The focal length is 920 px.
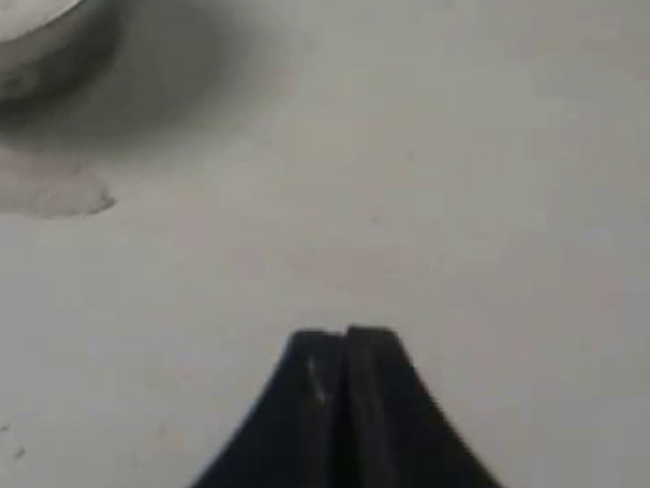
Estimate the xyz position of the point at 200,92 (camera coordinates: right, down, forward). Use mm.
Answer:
(-64, -78, 468)

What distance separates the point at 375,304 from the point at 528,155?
0.111 meters

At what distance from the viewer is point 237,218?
42.3 cm

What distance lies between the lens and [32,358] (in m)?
0.388

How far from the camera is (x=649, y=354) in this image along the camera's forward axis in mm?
377

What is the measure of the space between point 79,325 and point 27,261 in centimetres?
4.3

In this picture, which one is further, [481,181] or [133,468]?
[481,181]

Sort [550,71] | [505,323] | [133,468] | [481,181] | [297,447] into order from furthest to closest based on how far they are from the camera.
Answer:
1. [550,71]
2. [481,181]
3. [505,323]
4. [133,468]
5. [297,447]

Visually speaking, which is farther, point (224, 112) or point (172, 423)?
point (224, 112)

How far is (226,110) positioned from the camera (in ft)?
1.510

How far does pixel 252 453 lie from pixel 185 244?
13.14 inches

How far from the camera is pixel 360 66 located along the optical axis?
0.475 m

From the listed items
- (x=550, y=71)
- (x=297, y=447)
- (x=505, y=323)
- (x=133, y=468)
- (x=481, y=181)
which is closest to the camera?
(x=297, y=447)

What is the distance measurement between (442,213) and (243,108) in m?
0.117

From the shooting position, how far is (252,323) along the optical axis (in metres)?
0.393

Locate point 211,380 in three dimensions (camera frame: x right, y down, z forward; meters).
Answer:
(-0.046, 0.054, 0.379)

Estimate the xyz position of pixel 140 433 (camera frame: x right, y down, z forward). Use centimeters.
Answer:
(-7.1, 7.2, 36.7)

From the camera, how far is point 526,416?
14.34 inches

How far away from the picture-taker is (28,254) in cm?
41.7

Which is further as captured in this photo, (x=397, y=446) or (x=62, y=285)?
(x=62, y=285)

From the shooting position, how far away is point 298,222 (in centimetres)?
42.0

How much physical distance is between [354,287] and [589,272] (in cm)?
10.2

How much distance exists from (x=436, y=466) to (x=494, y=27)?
0.434 meters
